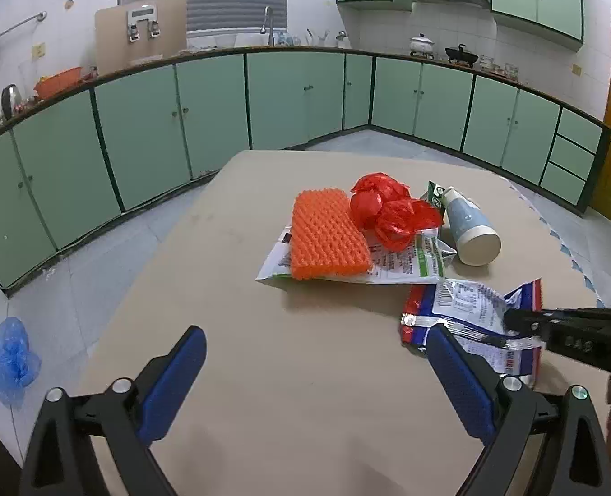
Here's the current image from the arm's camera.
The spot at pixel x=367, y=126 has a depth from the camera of 96.5 inches.
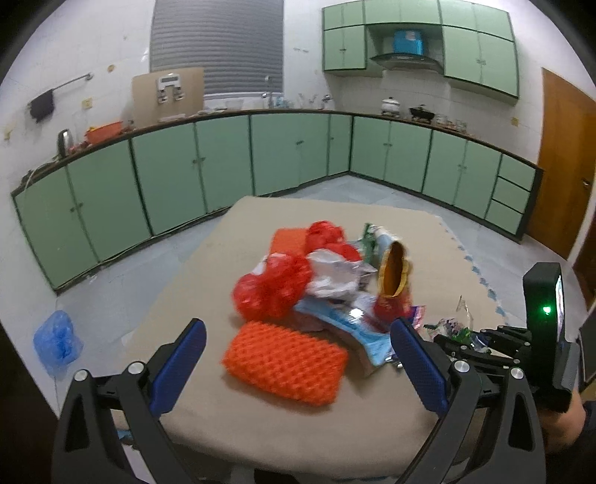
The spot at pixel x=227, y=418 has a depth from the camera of 6.9 inches.
